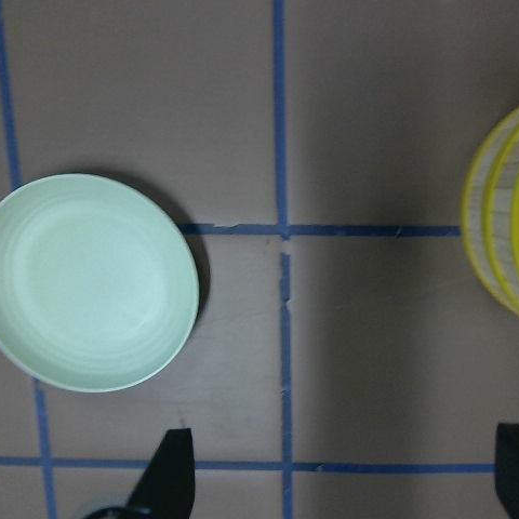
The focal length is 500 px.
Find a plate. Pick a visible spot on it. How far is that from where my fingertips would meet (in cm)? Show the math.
Where the fingertips would meet: at (341, 441), depth ≈ 16.0 cm
Plate: at (84, 281), depth ≈ 46.9 cm
Forward = object depth - fingertip depth = 46.9 - 16.0 = 30.9 cm
Right of the fingertips ≈ -21.6 cm
Down from the fingertips ≈ -3.9 cm
Total distance = √(forward² + right² + down²) = √(30.9² + (-21.6)² + (-3.9)²) = 37.9 cm
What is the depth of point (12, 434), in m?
0.502
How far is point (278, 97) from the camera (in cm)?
44.3
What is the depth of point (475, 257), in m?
0.444
